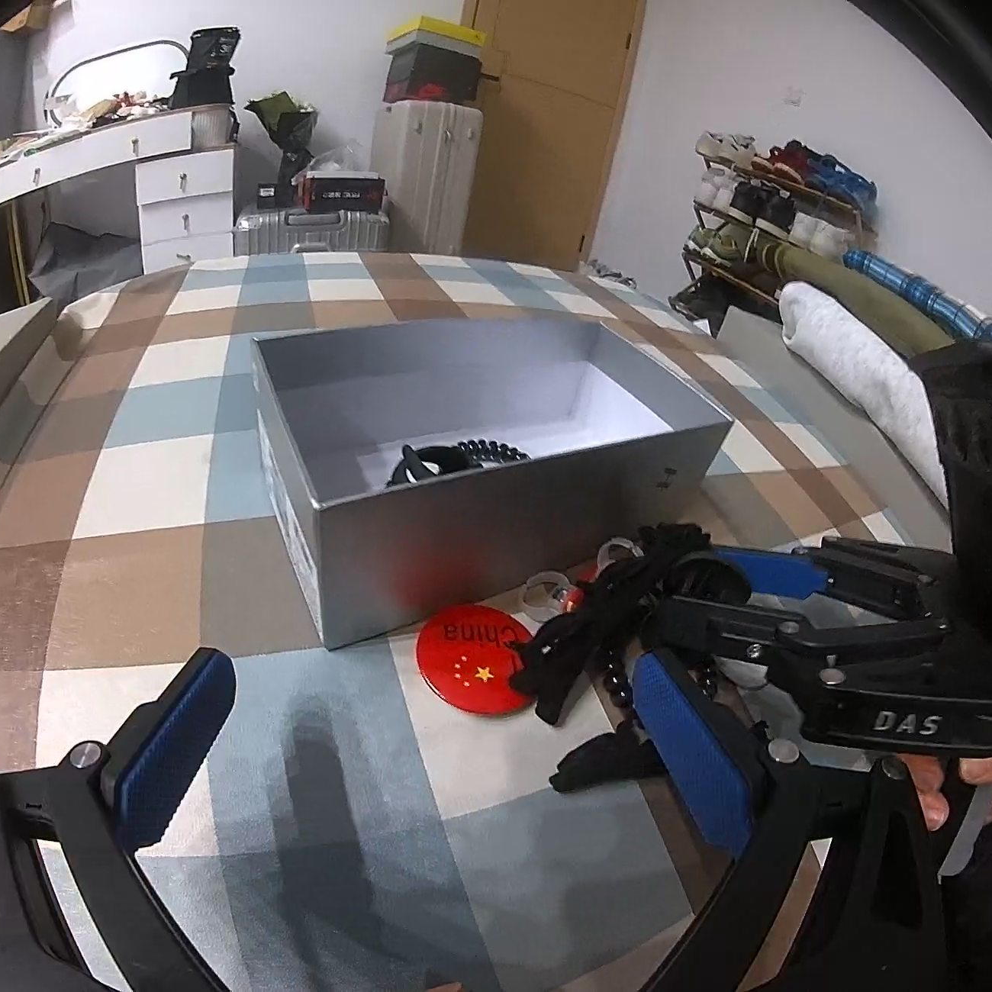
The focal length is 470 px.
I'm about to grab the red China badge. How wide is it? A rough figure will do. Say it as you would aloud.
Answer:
Three centimetres.
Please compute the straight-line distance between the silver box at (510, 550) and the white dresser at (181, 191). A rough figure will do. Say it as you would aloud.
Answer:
One hundred sixty-seven centimetres.
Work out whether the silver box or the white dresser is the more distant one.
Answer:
The white dresser.
